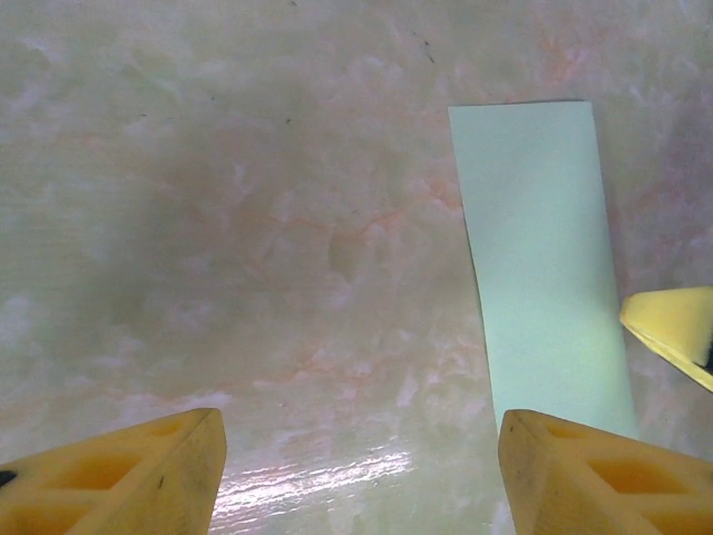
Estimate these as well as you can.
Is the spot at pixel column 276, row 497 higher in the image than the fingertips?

No.

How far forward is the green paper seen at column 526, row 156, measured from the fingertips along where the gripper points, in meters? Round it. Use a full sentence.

The forward distance from the fingertips along the tool axis to the green paper seen at column 526, row 156 is 0.16 m.

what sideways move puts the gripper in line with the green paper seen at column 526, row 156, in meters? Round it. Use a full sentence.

Measured left/right from the fingertips, the green paper seen at column 526, row 156 sits 0.08 m to the right.

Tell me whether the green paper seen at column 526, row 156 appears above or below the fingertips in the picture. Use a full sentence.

In the picture, the green paper seen at column 526, row 156 is above the fingertips.

